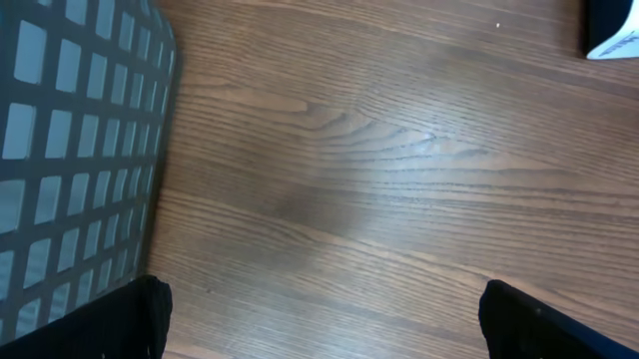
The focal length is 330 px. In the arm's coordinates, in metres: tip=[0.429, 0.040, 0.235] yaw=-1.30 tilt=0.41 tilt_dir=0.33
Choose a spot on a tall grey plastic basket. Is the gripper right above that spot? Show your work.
Tall grey plastic basket: pixel (90, 68)
Where the gripper would land: (326, 202)
Error right in the image ≈ -0.140 m
Error up in the image ≈ 0.095 m
Image right, in the arm's axes = (cos(yaw), sin(yaw)) = (cos(-1.30), sin(-1.30)) = (0.267, -0.964)
Image up, in the arm's axes = (-sin(yaw), cos(yaw)) = (0.964, 0.267)
Move = error right × image right + error up × image up = -0.140 × (0.267, -0.964) + 0.095 × (0.964, 0.267) = (0.054, 0.160) m
New position = tip + move = (0.429, 0.040) + (0.054, 0.160) = (0.483, 0.200) m
Length of the move = √(0.054² + 0.160²) = 0.169 m
Lined up (within 0.02 m)? 0.169 ≥ 0.02, so no
